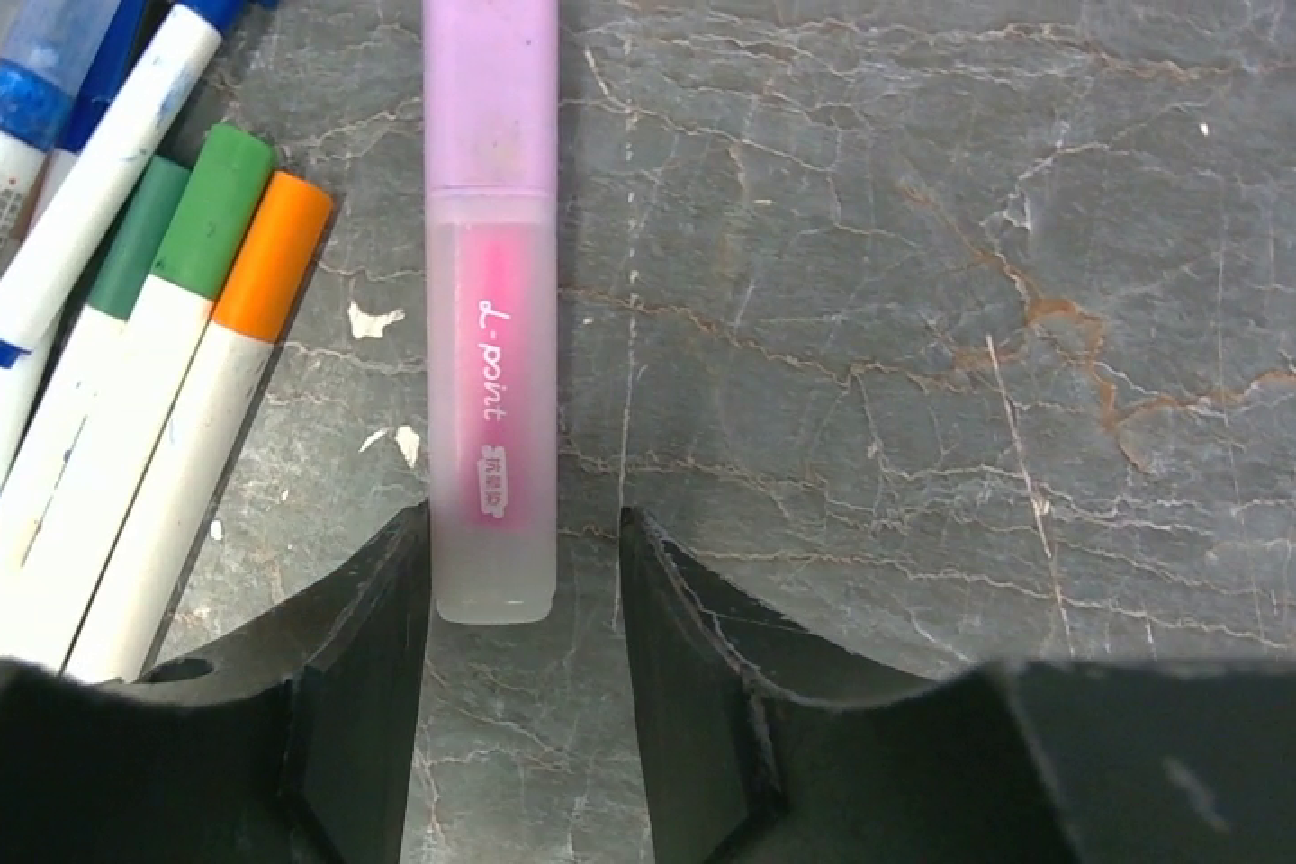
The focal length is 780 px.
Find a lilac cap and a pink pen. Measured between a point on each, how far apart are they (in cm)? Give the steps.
Lilac cap: pixel (488, 40), depth ≈ 13.2 cm
Pink pen: pixel (519, 179), depth ≈ 13.4 cm
Gap across the image ≈ 2.4 cm
Depth gap = 13.4 - 13.2 = 0.2 cm
Straight-line distance = √(gap across the image² + depth gap²) = √(2.4² + 0.2²) = 2.4 cm
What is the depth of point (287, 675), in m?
0.071
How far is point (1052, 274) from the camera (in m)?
0.152
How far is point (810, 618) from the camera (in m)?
0.156
